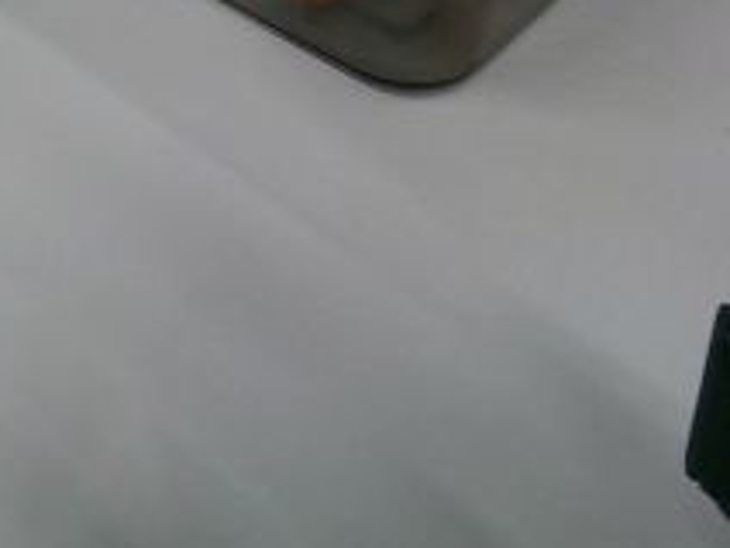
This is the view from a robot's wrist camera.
> what depth is the surface at (253, 322) at
I need it in m. Roughly is fine. Leave out the unit.
0.14
> which one closer to camera, the surface at (259, 287) or the surface at (132, 508)?
surface at (132, 508)
> distance from camera to the surface at (208, 346)? I need it in m. Roughly is fine. Leave out the unit.
0.14
> Let me check the distance from the surface at (173, 239) to the surface at (208, 346). I need it in m. Roughly is fine. Leave out the unit.
0.03
